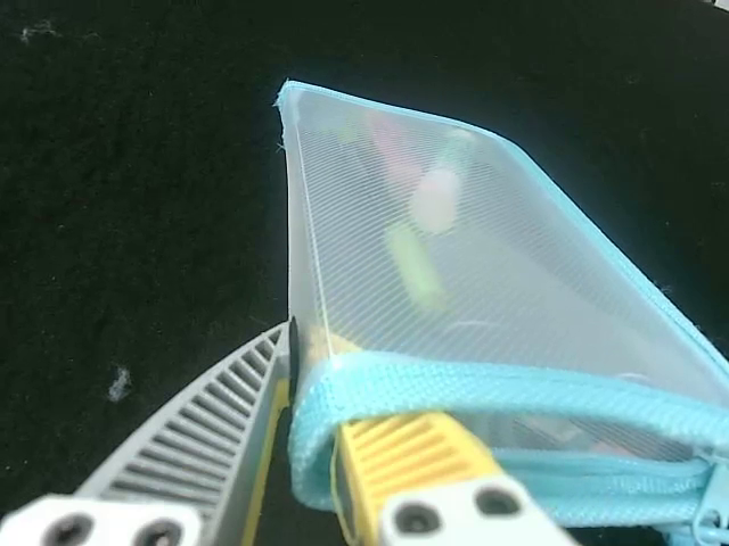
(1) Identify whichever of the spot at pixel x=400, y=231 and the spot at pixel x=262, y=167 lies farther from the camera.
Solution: spot at pixel x=262, y=167
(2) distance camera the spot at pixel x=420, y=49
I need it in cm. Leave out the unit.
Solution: 32.4
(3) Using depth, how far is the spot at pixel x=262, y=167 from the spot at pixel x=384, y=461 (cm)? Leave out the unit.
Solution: 20.1
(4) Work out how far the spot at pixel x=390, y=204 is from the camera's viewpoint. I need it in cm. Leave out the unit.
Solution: 22.4
